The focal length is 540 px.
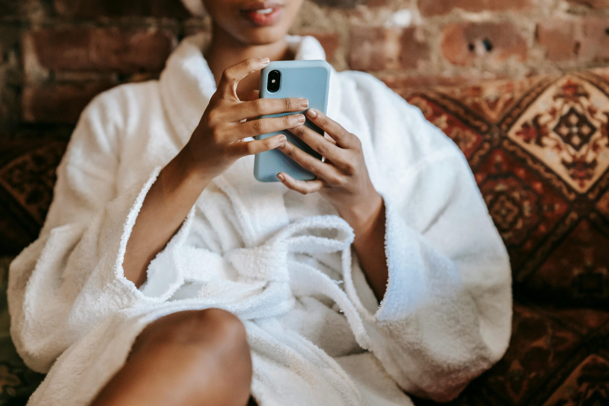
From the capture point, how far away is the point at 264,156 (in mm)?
720

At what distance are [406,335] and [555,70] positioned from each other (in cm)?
72

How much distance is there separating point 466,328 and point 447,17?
0.68 metres

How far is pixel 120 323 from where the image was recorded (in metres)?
0.61

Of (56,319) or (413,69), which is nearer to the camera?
(56,319)

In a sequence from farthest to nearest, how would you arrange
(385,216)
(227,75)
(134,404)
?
(385,216), (227,75), (134,404)

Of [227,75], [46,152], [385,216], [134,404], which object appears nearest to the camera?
[134,404]

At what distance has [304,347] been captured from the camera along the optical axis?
0.71 metres

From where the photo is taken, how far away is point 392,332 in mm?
750

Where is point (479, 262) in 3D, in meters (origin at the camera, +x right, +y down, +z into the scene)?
(0.28, 0.09, 0.86)

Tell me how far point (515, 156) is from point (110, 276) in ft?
2.23

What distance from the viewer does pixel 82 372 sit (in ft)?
2.01

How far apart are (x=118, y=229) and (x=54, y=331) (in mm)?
175

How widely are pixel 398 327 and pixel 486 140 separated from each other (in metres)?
0.40

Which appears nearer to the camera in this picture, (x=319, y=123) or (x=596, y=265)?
(x=319, y=123)

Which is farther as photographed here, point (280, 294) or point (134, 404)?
point (280, 294)

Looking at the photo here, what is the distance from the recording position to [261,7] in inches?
34.8

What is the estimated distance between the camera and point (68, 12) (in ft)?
3.84

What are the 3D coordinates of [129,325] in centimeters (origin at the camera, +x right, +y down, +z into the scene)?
(-19, 13, 57)

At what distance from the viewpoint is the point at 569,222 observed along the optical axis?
2.95ft

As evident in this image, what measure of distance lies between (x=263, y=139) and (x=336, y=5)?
2.04 ft

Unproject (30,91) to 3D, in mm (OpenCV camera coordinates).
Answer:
(-596, -242, 1168)

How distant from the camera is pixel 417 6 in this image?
3.80 feet
